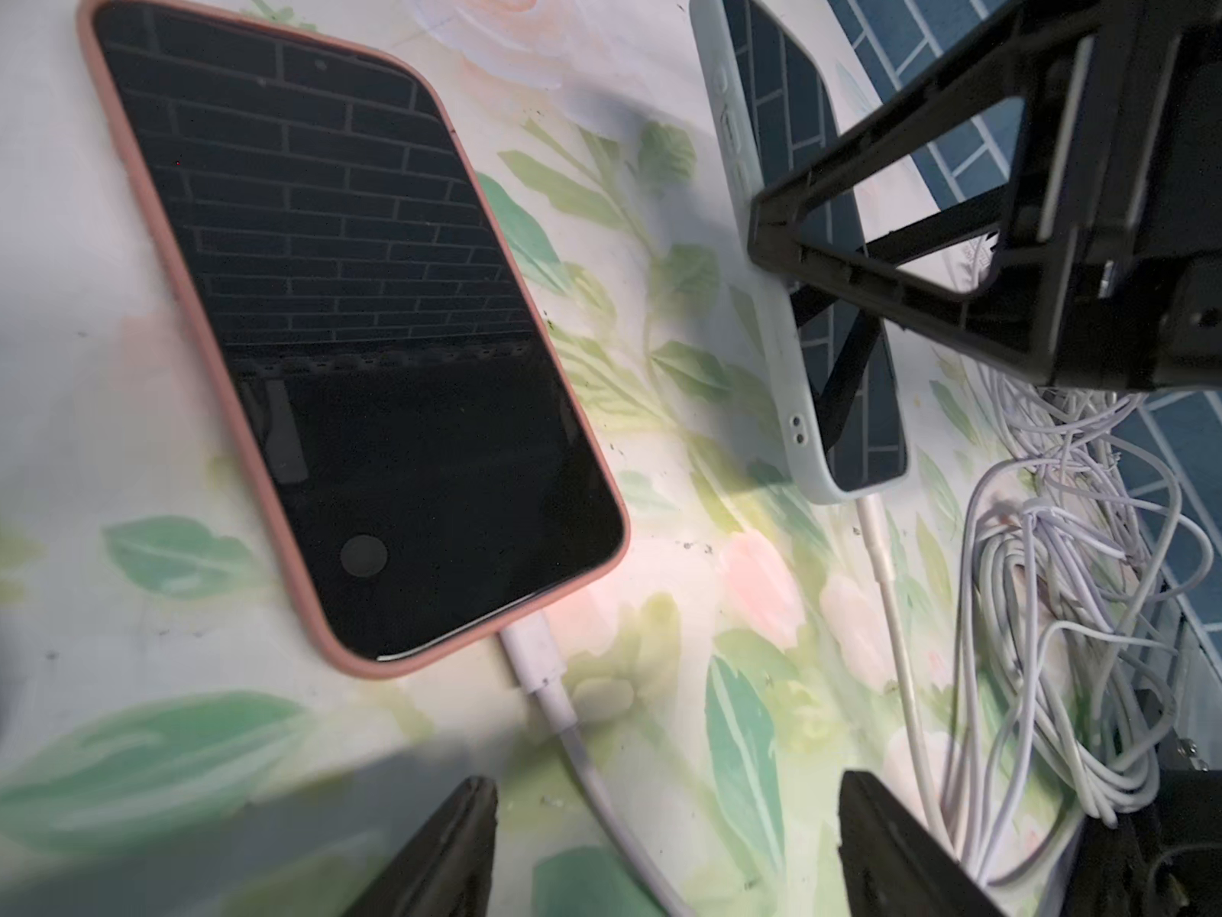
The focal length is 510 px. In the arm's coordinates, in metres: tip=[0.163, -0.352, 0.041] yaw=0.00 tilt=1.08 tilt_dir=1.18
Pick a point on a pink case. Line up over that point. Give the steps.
Pink case: pixel (360, 666)
Going straight down, the gripper lands at: (590, 781)
Offset right in the image ≈ -0.052 m
Offset up in the image ≈ 0.018 m
Image right, in the arm's axes = (cos(yaw), sin(yaw)) = (cos(0.00), sin(0.00)) = (1.000, 0.000)
Image up, in the arm's axes = (-sin(yaw), cos(yaw)) = (0.000, 1.000)
Move = offset right × image right + offset up × image up = -0.052 × (1.000, 0.000) + 0.018 × (0.000, 1.000) = (-0.052, 0.018) m
Target = tip + move = (0.163, -0.352) + (-0.052, 0.018) = (0.111, -0.334) m
Distance to move = √((-0.052)² + 0.018²) = 0.055 m
Lined up already (within 0.02 m)? 0.055 ≥ 0.02, so no
